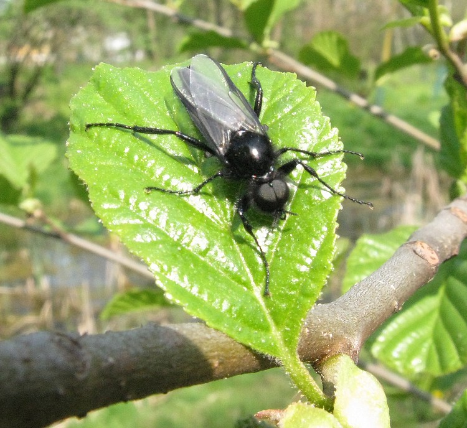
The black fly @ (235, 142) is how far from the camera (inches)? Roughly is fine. 2 in.
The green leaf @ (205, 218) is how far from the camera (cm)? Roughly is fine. 4 cm.
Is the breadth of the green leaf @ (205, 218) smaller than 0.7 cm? No.
